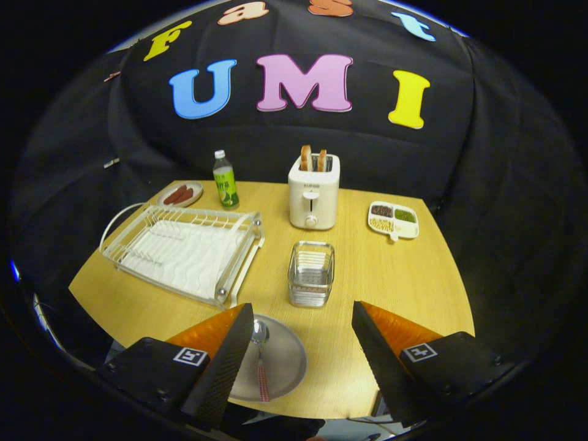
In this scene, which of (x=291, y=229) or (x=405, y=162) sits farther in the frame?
(x=405, y=162)

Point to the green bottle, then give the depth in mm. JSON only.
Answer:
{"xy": [226, 179], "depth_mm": 546}

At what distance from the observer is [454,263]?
37.1 centimetres

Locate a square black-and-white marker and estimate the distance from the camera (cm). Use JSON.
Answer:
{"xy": [191, 356], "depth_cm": 5.8}

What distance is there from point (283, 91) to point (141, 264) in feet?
2.53

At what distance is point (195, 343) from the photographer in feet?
0.25

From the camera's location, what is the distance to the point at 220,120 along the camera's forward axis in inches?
26.42

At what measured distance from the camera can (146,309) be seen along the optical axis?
304 millimetres

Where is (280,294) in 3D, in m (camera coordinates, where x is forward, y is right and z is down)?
(0.349, -0.027, 0.156)

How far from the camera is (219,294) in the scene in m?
0.28

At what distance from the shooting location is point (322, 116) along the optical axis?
0.64 m

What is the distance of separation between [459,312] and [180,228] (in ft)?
2.41

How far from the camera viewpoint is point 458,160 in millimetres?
643

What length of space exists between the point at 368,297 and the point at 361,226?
0.24 meters

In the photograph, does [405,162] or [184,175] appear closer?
[405,162]

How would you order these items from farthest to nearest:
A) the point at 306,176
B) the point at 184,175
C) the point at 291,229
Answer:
the point at 184,175
the point at 291,229
the point at 306,176

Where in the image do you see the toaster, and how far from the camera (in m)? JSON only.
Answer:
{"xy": [313, 191], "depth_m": 0.442}

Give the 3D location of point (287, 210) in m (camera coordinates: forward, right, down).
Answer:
(0.593, -0.019, -0.034)

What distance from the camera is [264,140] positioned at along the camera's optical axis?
72.4cm

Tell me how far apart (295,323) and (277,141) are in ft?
2.29
